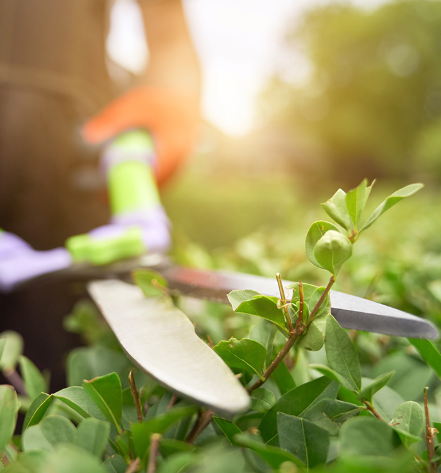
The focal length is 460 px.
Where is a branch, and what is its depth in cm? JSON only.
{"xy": [284, 303], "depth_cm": 24.7}
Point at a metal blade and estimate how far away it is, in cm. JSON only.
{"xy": [339, 302], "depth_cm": 26.6}
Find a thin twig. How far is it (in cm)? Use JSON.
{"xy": [279, 356], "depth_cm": 24.6}
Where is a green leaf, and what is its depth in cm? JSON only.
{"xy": [296, 404], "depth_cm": 25.0}
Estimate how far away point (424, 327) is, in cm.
24.5
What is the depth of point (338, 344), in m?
0.248
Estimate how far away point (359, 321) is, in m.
0.253
